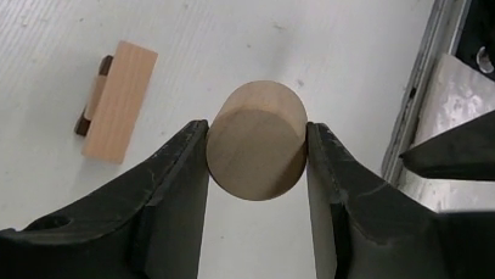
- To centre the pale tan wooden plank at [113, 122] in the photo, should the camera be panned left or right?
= left
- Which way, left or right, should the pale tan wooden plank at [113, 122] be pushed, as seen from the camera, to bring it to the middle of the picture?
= right
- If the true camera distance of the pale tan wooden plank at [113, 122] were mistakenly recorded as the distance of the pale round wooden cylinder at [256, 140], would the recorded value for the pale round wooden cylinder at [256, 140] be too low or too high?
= too high
